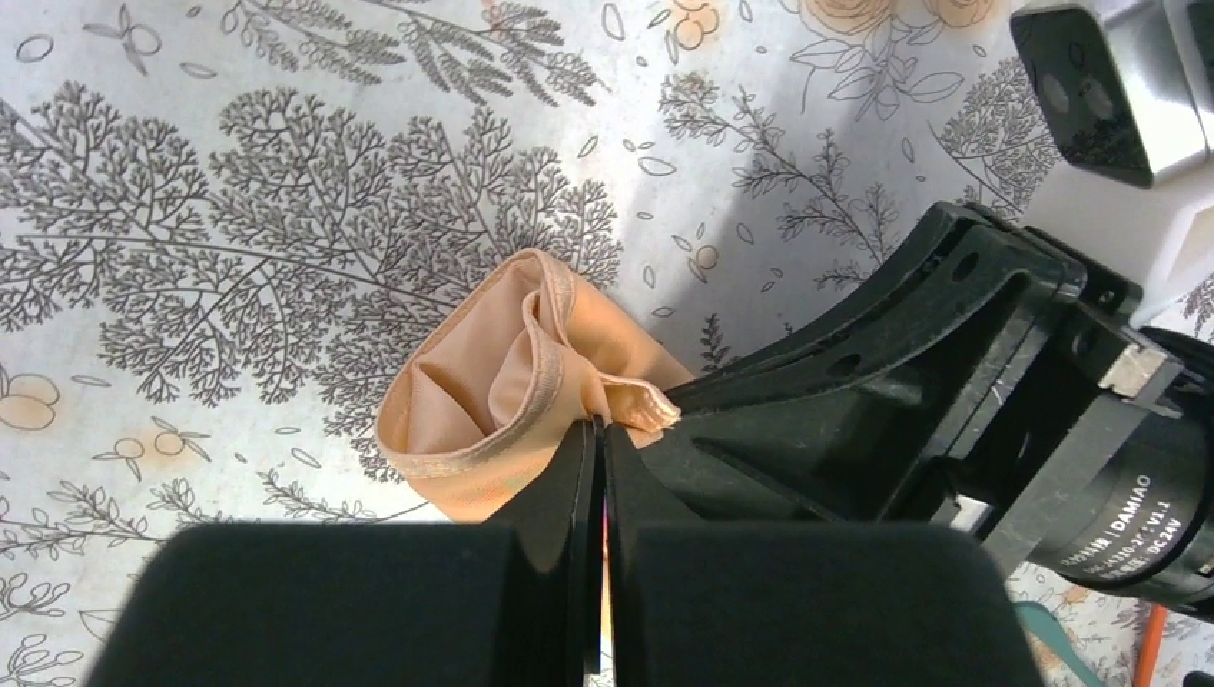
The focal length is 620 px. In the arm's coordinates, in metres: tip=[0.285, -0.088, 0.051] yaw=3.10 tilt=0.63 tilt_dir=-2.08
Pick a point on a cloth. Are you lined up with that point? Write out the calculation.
Cloth: pixel (284, 161)
Where the gripper would land if it went straight down: (559, 370)
Gap right in the picture: about -0.067 m
Gap up in the picture: about 0.061 m
Picture right, in the arm's axes = (cos(yaw), sin(yaw)) = (cos(3.10), sin(3.10)) = (-0.999, 0.042)
Picture up, in the arm's axes = (-sin(yaw), cos(yaw)) = (-0.042, -0.999)
Move = gap right * picture right + gap up * picture up = -0.067 * (-0.999, 0.042) + 0.061 * (-0.042, -0.999) = (0.064, -0.064) m
New position = tip + move = (0.285, -0.088) + (0.064, -0.064) = (0.349, -0.152) m
Distance to move = sqrt(0.064^2 + (-0.064)^2) = 0.091 m
Lined up (within 0.02 m)? 0.091 >= 0.02, so no
